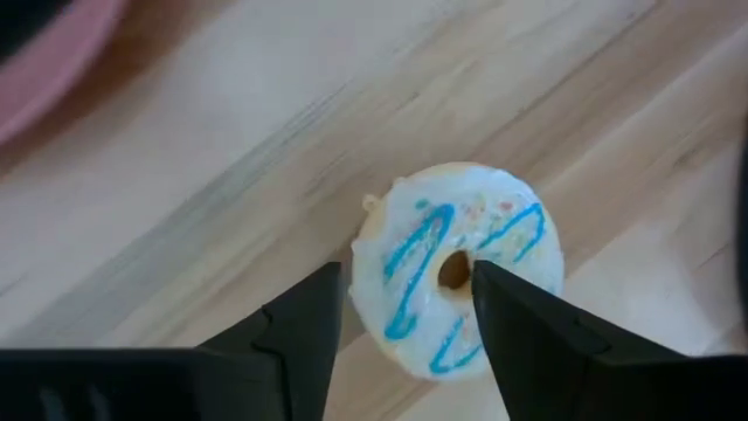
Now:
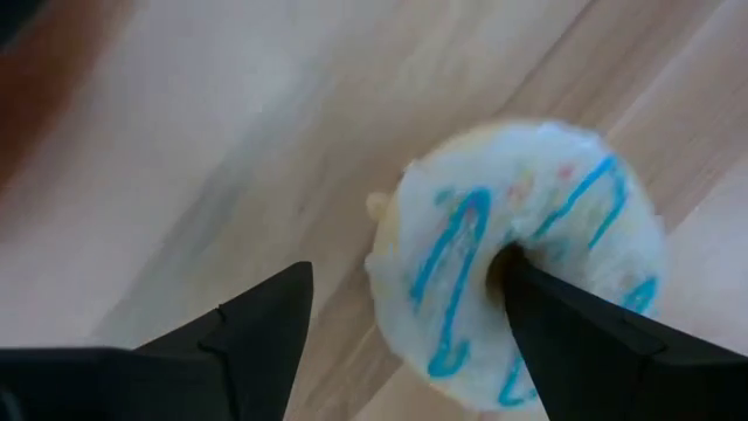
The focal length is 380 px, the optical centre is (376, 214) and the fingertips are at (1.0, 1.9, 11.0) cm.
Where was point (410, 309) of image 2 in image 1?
[382, 280]
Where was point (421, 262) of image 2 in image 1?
[397, 248]
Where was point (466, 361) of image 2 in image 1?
[414, 329]
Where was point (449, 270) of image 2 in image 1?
[415, 258]
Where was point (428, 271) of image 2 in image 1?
[401, 255]
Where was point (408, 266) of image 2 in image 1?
[386, 248]
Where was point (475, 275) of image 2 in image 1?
[433, 265]
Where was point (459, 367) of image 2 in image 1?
[408, 333]
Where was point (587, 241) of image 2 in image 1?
[513, 258]
